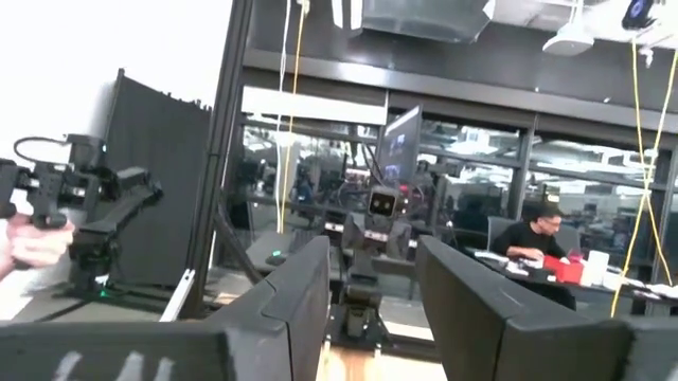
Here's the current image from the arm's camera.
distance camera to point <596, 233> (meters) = 3.57
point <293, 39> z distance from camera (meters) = 3.51
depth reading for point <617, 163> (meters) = 3.62
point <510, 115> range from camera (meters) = 3.58
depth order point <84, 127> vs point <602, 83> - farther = point <602, 83>
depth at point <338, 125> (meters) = 3.56
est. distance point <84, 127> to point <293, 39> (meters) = 2.05
